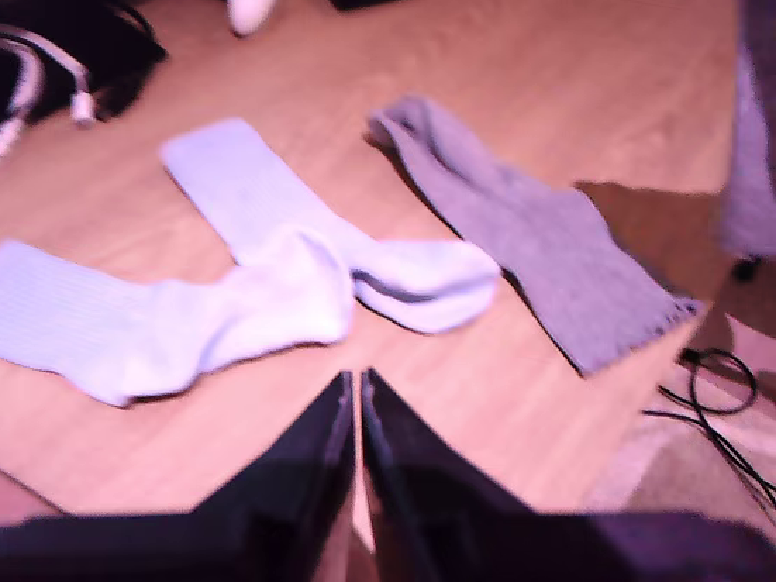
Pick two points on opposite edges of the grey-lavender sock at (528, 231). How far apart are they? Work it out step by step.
True size: about 23.9 cm
Endpoints: (393, 104), (645, 342)
Size in the image = sqrt((645 - 393)^2 + (342 - 104)^2) = 347 px
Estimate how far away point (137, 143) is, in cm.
51.5
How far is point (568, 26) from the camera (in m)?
0.633
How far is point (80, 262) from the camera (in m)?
0.429
